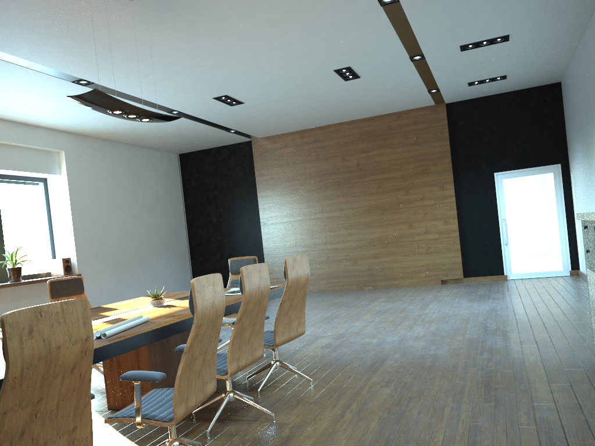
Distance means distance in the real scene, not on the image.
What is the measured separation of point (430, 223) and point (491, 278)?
1.65 meters

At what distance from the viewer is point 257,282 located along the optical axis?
363cm

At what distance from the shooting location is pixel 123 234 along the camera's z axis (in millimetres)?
10818

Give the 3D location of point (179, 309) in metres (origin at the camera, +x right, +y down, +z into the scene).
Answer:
(-0.97, 0.51, 4.23)

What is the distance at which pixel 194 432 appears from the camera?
359 centimetres

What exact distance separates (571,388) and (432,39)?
194 inches

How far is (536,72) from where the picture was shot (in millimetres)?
8970

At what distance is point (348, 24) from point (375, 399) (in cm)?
435

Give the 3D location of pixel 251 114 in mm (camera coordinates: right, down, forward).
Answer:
(-864, -2515, 9753)

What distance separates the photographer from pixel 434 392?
389 centimetres

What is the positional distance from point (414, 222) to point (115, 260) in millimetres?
6243

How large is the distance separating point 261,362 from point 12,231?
233 inches

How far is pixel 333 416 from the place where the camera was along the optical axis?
11.8 ft

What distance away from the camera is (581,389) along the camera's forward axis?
3.62 meters

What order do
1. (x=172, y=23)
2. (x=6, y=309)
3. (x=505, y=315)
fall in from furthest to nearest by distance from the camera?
(x=6, y=309) → (x=505, y=315) → (x=172, y=23)

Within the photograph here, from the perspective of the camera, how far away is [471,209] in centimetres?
1052

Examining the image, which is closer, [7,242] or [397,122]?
[7,242]

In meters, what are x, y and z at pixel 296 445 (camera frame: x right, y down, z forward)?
(-0.01, 1.23, 3.17)

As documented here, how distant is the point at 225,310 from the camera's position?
4097 millimetres

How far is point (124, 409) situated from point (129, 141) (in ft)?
29.7

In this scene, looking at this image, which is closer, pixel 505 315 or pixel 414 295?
pixel 505 315

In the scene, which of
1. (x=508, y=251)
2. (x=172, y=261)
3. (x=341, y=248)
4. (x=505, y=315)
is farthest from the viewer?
(x=172, y=261)

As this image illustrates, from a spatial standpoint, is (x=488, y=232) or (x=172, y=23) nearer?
(x=172, y=23)
